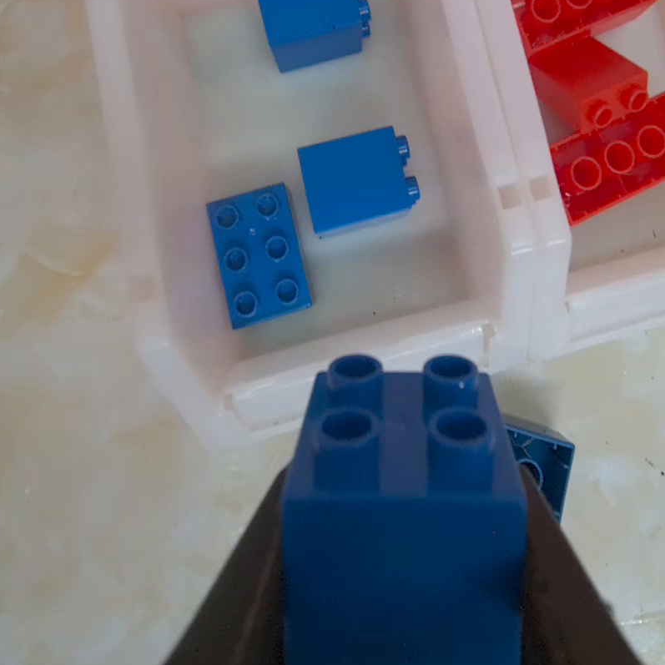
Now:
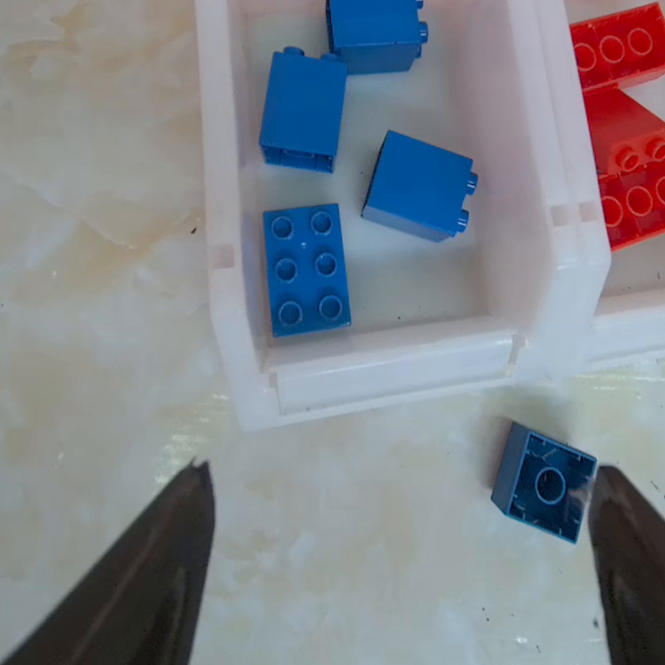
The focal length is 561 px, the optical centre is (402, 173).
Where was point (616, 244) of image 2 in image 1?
[586, 213]
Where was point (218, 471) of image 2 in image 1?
[182, 493]
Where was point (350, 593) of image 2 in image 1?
hidden
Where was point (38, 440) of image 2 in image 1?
[4, 477]
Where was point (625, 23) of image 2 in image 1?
out of view
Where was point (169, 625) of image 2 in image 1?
on the gripper
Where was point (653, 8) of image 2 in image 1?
out of view
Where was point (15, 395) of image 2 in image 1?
out of view
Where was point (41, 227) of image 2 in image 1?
out of view
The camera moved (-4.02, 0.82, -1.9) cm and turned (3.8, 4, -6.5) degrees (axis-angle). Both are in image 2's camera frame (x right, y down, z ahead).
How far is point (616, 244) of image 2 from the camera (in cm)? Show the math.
In image 1: (586, 213)
Lens distortion: small
Corrected for the turn = (586, 213) rotated by (-3.8, -4, 6.5) degrees = (537, 268)
Shift in x = 537 − 616 = -79 px
Pixels from centre = 537 − 402 = 135 px
Depth = (focal length × move right − pixels from centre × move ahead) / shift = (561 × (-4.02) − 135 × (-1.9)) / (-79) = (-2255.22 − (-256.5)) / (-79) = -1998.72 / (-79) = 25.3 cm
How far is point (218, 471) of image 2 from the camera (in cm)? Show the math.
In image 1: (182, 493)
Lens distortion: small, but non-square pixels can throw off triangulation
Estimated depth ≈ 22.6 cm
